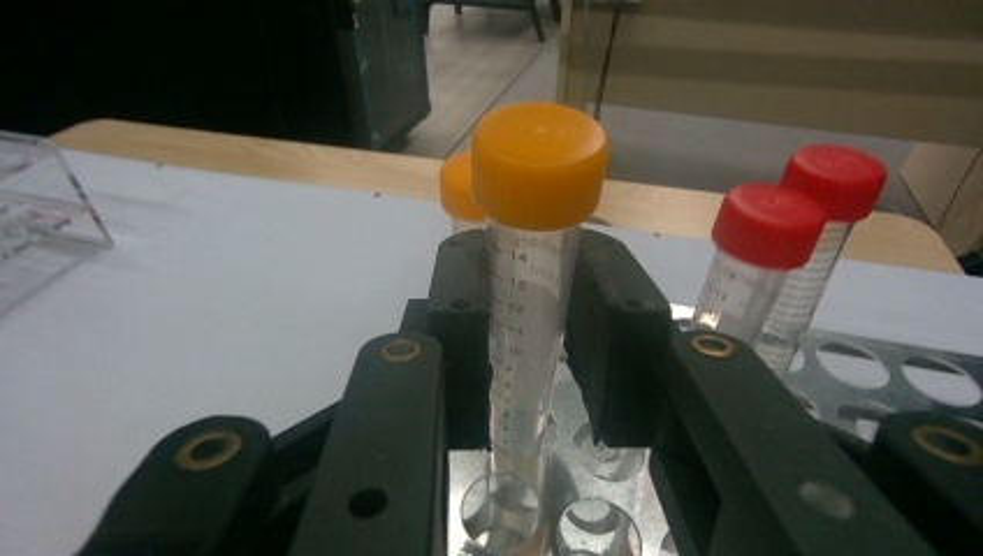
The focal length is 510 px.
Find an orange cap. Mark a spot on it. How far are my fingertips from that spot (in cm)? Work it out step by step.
Where the fingertips would meet: at (530, 307), depth ≈ 11.2 cm
Orange cap: at (541, 142), depth ≈ 7.1 cm
Forward = object depth - fingertip depth = 7.1 - 11.2 = -4.1 cm
Right of the fingertips ≈ -0.2 cm
Down from the fingertips ≈ -2.6 cm
Total distance = √(forward² + right² + down²) = √((-4.1)² + (-0.2)² + (-2.6)²) = 4.9 cm
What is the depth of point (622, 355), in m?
0.08
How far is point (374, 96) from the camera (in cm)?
159.3
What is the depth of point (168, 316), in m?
0.28
